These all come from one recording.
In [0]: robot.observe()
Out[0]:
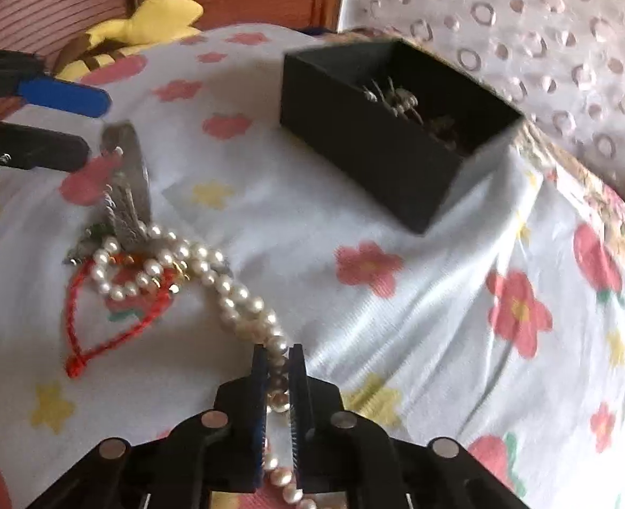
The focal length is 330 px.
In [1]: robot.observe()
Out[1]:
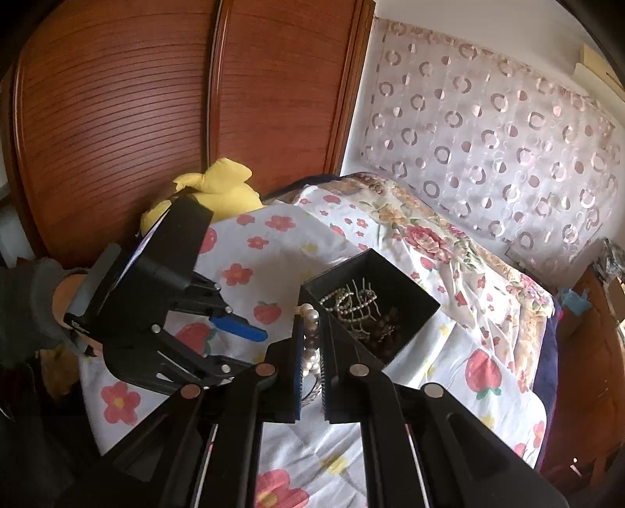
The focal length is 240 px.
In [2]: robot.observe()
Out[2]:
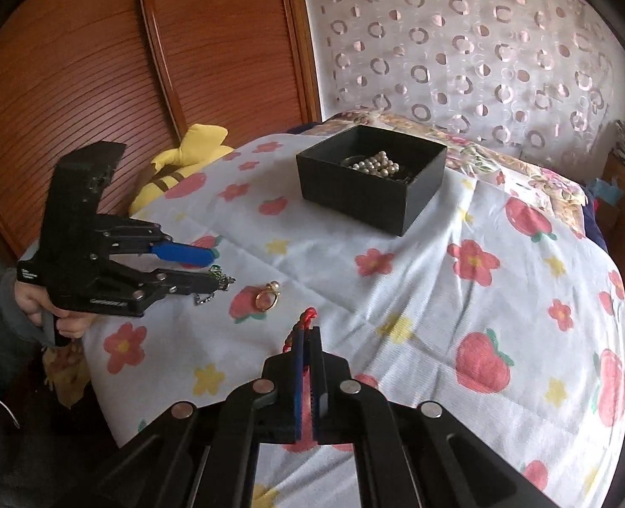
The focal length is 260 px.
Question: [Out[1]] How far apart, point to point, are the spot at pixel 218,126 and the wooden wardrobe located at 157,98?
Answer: 261 millimeters

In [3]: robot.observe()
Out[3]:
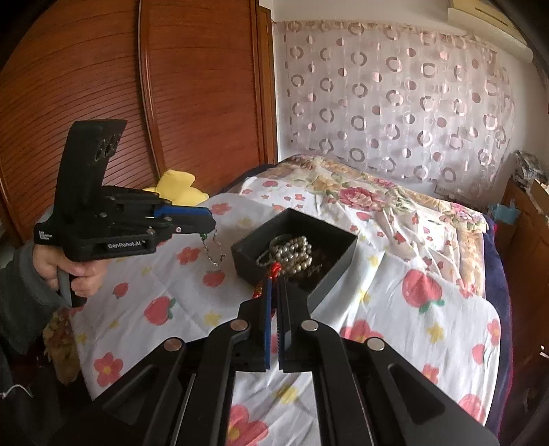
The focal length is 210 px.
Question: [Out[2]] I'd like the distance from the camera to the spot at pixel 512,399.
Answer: 118 millimeters

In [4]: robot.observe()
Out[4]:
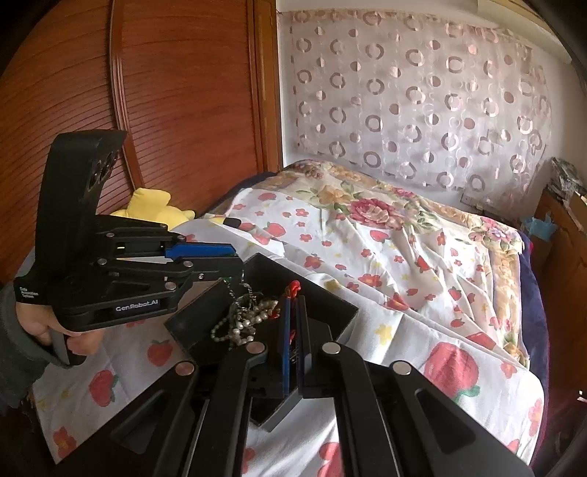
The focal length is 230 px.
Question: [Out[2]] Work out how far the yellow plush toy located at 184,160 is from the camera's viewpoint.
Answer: 648 millimeters

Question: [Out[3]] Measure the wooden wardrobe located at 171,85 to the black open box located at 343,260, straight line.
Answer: 939 millimeters

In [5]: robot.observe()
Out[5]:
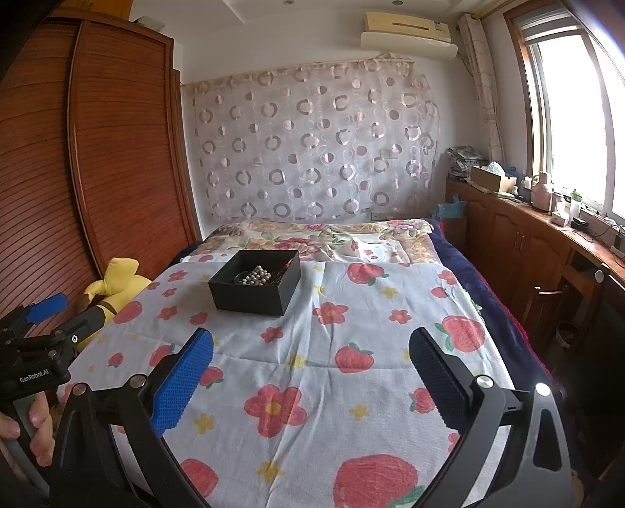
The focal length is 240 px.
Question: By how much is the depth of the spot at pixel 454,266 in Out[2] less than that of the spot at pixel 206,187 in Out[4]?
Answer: 772 millimeters

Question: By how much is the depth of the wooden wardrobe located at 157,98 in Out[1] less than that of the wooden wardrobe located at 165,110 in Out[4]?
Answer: 139 millimeters

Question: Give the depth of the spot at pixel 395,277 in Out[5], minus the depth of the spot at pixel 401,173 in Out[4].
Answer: -1233 millimeters

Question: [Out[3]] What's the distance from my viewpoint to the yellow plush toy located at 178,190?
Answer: 694 millimeters

